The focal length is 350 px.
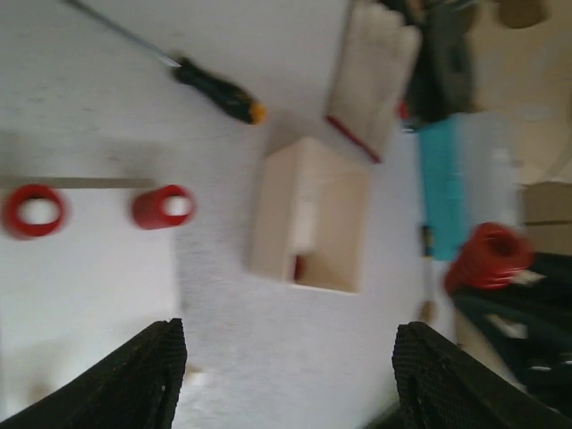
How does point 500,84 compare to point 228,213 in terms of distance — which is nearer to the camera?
point 228,213

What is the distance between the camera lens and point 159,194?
240 mm

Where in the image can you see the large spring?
(487, 257)

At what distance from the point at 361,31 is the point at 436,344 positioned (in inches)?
20.99

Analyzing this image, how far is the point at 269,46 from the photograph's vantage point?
40.7cm

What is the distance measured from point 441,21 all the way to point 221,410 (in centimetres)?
67.9

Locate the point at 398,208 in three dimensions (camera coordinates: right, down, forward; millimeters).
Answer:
(179, -17, 584)

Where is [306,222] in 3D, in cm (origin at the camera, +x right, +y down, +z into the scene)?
(1.8, 0.4, 42.6)

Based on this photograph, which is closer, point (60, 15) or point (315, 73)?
point (60, 15)

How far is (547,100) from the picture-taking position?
62.9 cm

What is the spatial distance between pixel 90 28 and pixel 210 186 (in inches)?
6.29

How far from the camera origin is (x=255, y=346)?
0.363m

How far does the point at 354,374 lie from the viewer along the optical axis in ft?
1.554

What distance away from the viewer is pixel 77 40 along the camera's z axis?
269 millimetres

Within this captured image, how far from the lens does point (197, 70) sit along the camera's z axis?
1.039 ft

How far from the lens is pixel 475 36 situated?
0.706 m

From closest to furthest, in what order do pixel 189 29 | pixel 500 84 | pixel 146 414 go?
pixel 146 414
pixel 189 29
pixel 500 84

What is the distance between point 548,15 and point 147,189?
0.745 metres
